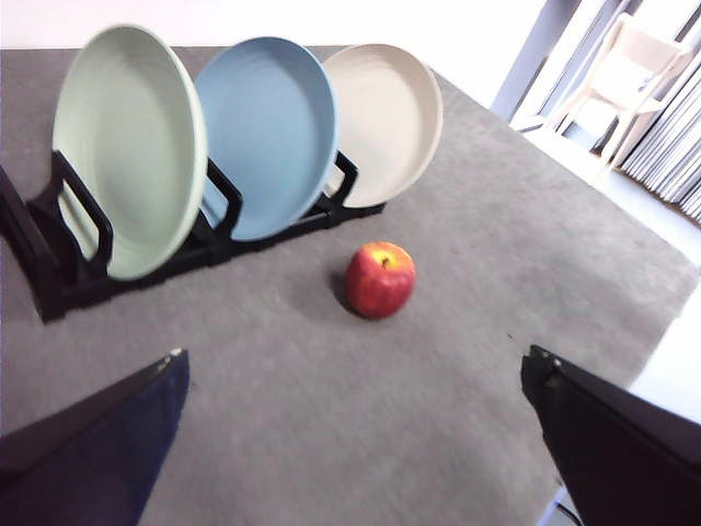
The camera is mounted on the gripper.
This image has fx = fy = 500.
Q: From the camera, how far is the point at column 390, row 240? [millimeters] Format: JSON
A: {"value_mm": 616}
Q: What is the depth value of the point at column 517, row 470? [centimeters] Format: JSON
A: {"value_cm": 44.1}
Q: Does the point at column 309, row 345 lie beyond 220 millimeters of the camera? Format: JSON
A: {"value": true}
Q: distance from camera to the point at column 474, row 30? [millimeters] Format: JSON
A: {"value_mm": 1233}
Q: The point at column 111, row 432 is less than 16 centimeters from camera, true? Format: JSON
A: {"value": true}
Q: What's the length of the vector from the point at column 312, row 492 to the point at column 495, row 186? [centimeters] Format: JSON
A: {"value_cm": 58.6}
